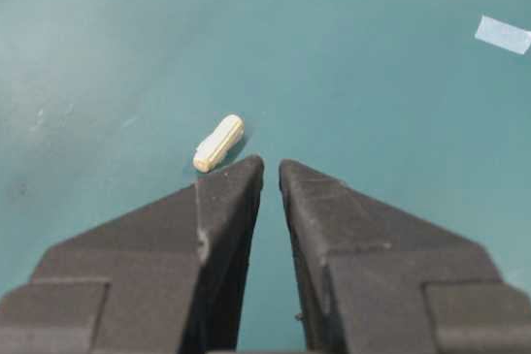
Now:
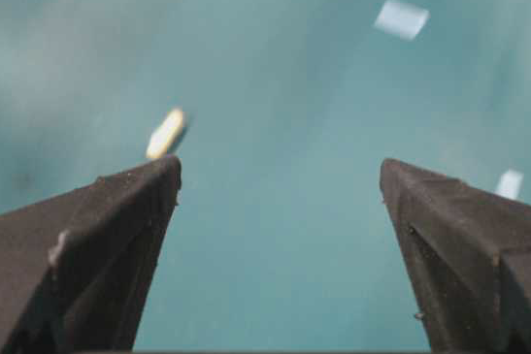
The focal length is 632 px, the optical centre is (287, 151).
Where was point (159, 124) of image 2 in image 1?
[211, 131]
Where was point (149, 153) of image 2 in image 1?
[197, 162]
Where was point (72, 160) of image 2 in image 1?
[92, 168]
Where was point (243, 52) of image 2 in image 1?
[316, 57]
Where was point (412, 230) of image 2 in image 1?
on the gripper
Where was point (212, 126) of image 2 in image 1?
[279, 137]
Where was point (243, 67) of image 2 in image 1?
[316, 72]
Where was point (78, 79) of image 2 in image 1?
[108, 74]
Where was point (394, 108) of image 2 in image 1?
[511, 128]
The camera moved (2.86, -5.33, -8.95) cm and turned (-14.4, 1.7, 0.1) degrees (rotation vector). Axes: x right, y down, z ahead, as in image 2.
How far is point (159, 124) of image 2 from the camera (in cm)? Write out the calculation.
Match in image 1: (211, 131)
Lens distortion: small
Corrected for the turn = (211, 131) rotated by (14.4, -1.7, -0.1) degrees = (188, -33)
Shift in y = -33 − 124 = -157 px
Pixels from centre = -33 − 151 = -184 px
Depth = (focal length × move down − pixels from centre × move ahead) ÷ shift = (632 × (-5.33) − (-184) × (-8.95)) ÷ (-157) = (-3368.56 − 1646.8) ÷ (-157) = -5015.36 ÷ (-157) = 31.9 cm
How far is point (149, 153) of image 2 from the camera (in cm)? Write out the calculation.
Match in image 1: (197, 162)
Lens distortion: small
Corrected for the turn = (197, 162) rotated by (14.4, -1.7, -0.1) degrees = (175, 0)
Shift in y = 0 − 153 = -153 px
Pixels from centre = 0 − 151 = -151 px
Depth = (focal length × move down − pixels from centre × move ahead) ÷ shift = (632 × (-5.33) − (-151) × (-8.95)) ÷ (-153) = (-3368.56 − 1351.45) ÷ (-153) = -4720.01 ÷ (-153) = 30.8 cm
